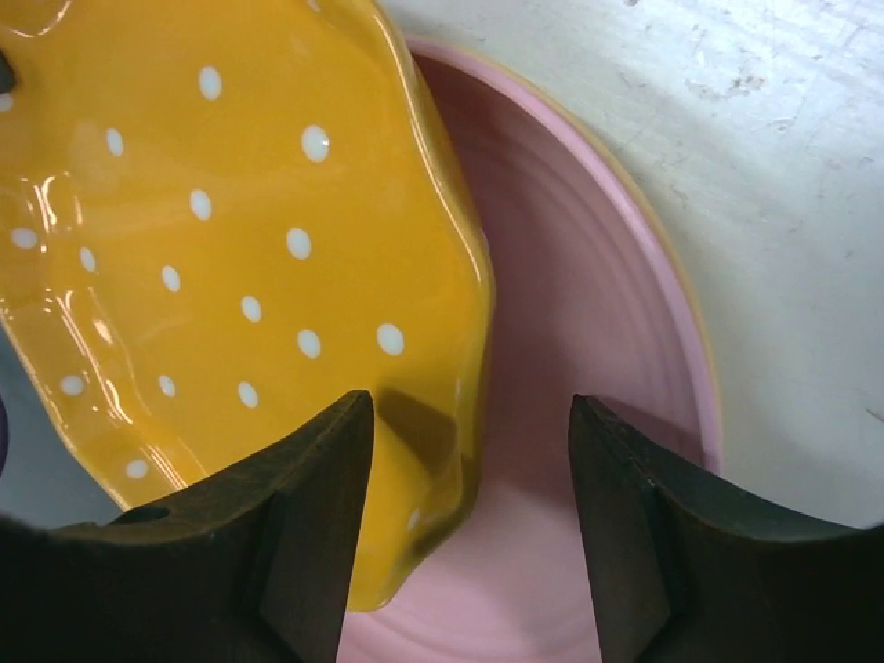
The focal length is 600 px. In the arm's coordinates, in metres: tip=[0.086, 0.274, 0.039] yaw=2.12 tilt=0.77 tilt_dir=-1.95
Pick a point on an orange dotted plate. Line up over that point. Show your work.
Orange dotted plate: pixel (228, 224)
Spot straight below the gripper: (469, 404)
Offset right in the picture ~ -0.070 m
Offset up in the picture ~ 0.041 m
Picture right, in the arm's axes = (cos(yaw), sin(yaw)) = (cos(2.12), sin(2.12)) = (-0.522, 0.853)
Picture up, in the arm's axes = (-sin(yaw), cos(yaw)) = (-0.853, -0.522)
Move = offset right * picture right + offset up * picture up = -0.070 * (-0.522, 0.853) + 0.041 * (-0.853, -0.522) = (0.002, -0.081) m
New position = tip + move = (0.086, 0.274) + (0.002, -0.081) = (0.088, 0.193) m
Distance to move = sqrt(0.002**2 + (-0.081)**2) = 0.081 m
Lined up before moving (within 0.02 m)? 0.081 >= 0.02, so no
